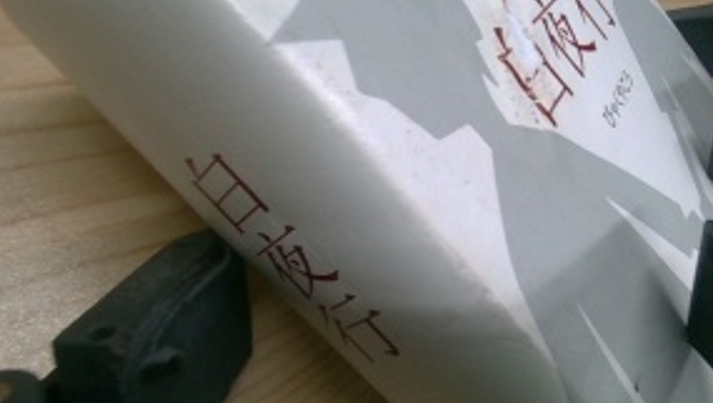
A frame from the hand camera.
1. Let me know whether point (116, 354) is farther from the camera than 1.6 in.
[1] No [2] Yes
[2]
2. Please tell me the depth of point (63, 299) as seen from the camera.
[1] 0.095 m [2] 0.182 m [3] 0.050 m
[1]
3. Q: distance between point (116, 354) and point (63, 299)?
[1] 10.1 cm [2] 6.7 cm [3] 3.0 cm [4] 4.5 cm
[4]
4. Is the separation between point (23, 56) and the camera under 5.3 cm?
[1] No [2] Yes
[1]
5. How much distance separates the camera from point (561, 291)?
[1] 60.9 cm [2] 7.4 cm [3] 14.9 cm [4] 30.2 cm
[2]
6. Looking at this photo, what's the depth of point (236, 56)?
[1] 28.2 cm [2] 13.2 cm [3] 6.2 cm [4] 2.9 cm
[3]
